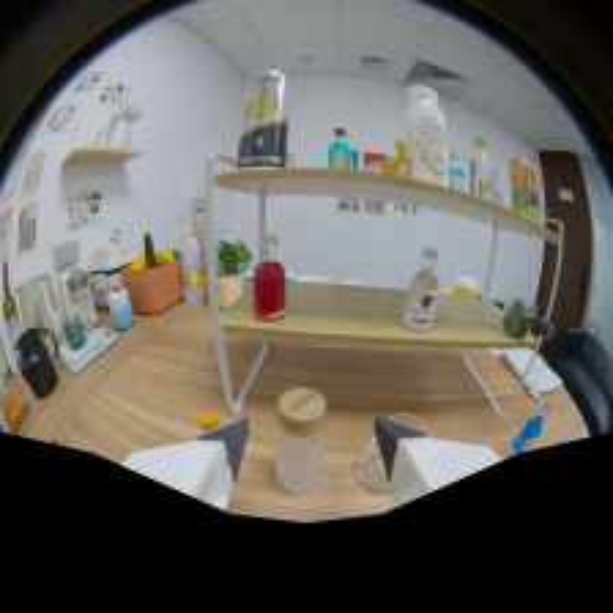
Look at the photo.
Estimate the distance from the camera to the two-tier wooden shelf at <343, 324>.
0.283 metres, roughly.
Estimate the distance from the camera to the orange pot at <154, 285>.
0.606 metres, roughly.
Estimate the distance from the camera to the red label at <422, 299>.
0.250 metres, roughly.
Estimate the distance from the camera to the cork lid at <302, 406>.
0.174 metres, roughly.
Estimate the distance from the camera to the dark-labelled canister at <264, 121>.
0.191 metres, roughly.
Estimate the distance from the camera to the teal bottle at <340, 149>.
0.291 metres, roughly.
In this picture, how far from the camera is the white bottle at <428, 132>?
Somewhere near 0.179 metres.
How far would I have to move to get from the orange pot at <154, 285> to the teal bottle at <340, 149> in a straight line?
~0.615 metres
